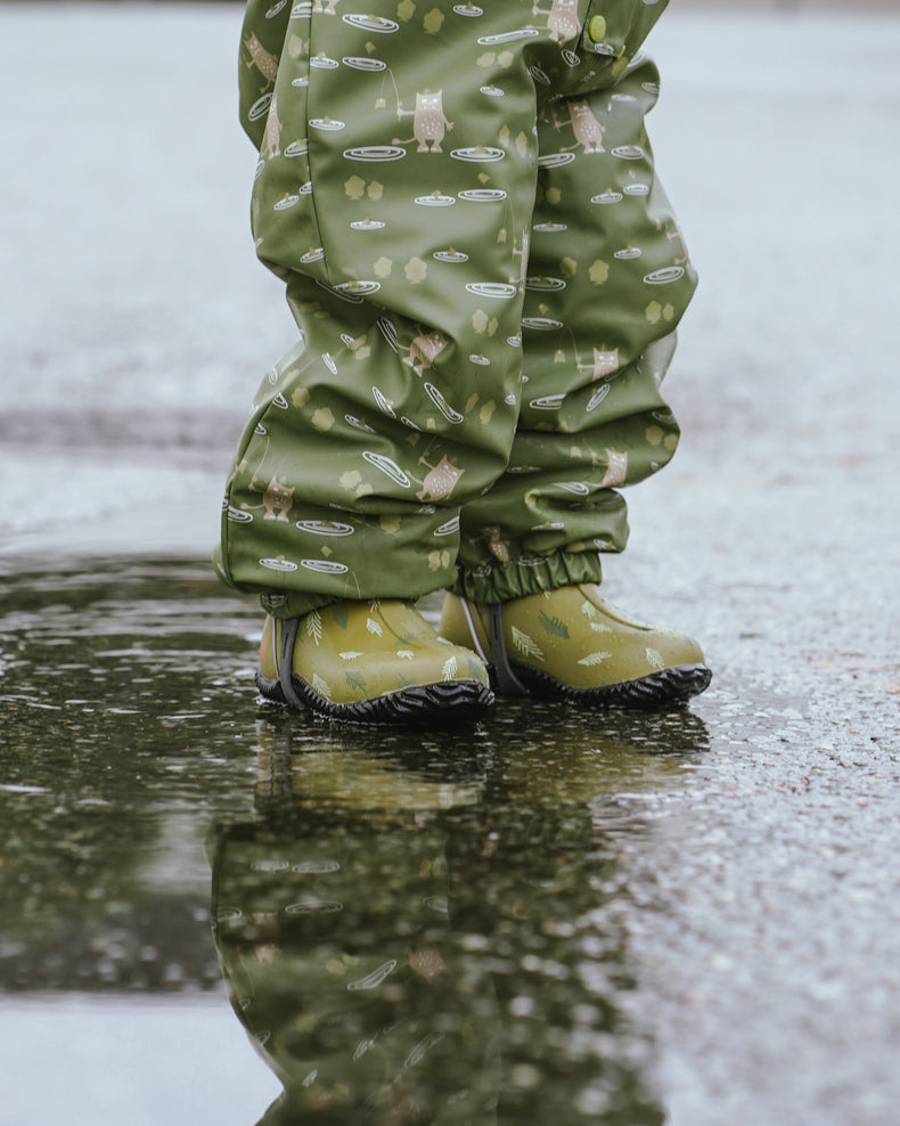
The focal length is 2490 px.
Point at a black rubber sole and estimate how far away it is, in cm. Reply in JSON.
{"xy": [393, 703], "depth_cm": 142.8}
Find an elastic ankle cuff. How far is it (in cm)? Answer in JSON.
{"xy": [528, 576], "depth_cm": 156.9}
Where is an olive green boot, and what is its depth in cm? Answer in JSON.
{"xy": [578, 650], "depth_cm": 153.3}
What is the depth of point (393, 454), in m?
1.44
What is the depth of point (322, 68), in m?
1.42
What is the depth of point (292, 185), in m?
1.44
